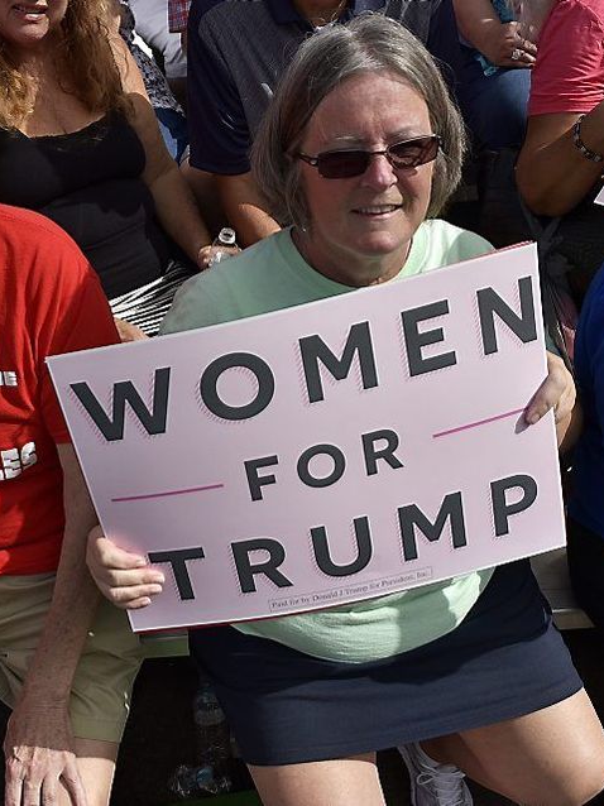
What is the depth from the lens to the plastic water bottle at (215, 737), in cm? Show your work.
Edge pixels: (208, 684), (211, 793)
True size across the line of sight ≈ 28.0 cm
Size in the image = √((211 − 208)² + (793 − 684)²) = 109 px
Focal length ≈ 1150 px
Distance from the camera = focal length × true size / size in the image = 1150 × 28.0 / 109 = 295.4 cm
